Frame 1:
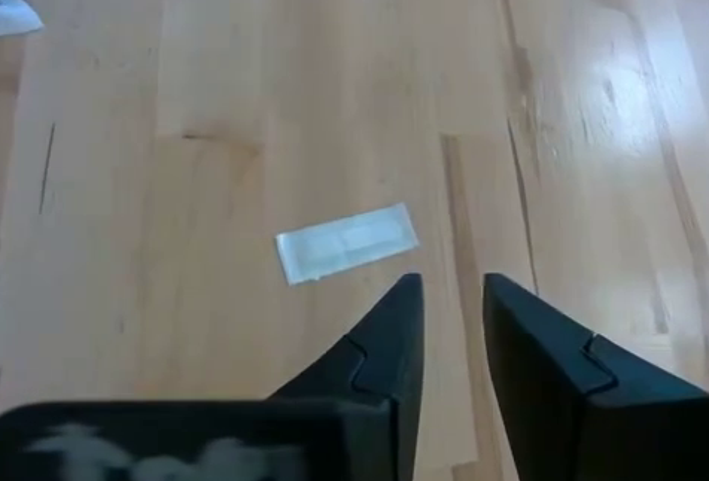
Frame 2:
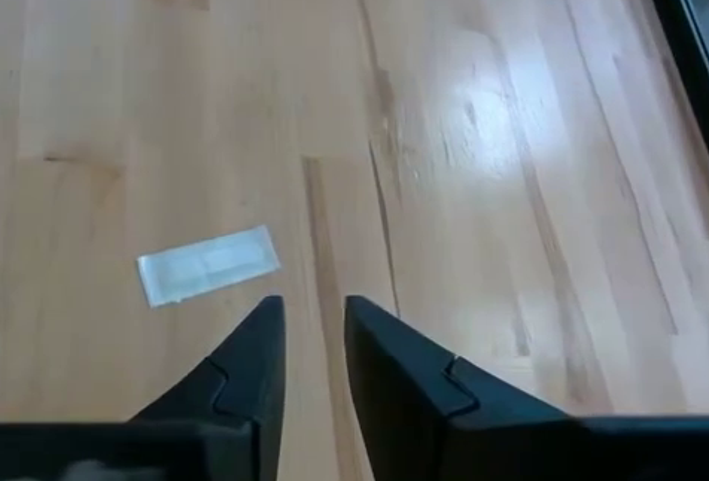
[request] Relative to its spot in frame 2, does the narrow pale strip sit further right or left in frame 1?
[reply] Right.
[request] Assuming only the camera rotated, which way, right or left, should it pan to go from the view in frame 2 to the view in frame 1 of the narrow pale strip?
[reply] Left.
